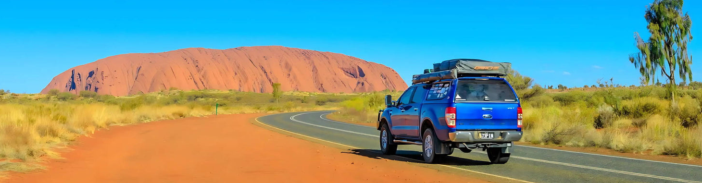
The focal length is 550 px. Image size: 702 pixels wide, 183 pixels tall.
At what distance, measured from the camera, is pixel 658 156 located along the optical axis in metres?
12.9

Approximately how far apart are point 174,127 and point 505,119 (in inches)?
831

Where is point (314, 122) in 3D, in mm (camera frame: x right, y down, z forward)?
(-2304, 1985, 35097)

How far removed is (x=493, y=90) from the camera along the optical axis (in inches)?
445

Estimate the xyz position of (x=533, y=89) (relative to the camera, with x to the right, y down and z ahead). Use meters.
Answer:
(11.47, -0.12, 33.87)

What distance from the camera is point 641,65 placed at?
983 inches

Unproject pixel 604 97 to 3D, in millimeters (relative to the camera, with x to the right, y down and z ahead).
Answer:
(12154, 300, 25754)

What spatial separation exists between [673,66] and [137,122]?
28493 millimetres

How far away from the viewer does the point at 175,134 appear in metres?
22.1

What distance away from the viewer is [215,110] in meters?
61.6

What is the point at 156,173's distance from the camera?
9.86m

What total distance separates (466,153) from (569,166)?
3663 millimetres

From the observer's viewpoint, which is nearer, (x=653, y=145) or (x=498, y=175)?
(x=498, y=175)

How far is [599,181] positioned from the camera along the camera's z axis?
8733mm

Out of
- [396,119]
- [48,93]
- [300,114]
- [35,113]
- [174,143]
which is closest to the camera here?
[396,119]

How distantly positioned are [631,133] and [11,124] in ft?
63.6

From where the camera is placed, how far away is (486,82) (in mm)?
11298

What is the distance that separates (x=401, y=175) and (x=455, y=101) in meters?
2.03

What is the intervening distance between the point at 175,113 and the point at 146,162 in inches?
1303

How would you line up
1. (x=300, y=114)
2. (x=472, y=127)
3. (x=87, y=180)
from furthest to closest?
(x=300, y=114) > (x=472, y=127) > (x=87, y=180)

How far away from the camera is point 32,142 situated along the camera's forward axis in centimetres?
1341

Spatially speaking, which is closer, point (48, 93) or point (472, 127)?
point (472, 127)

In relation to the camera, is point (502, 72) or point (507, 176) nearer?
point (507, 176)
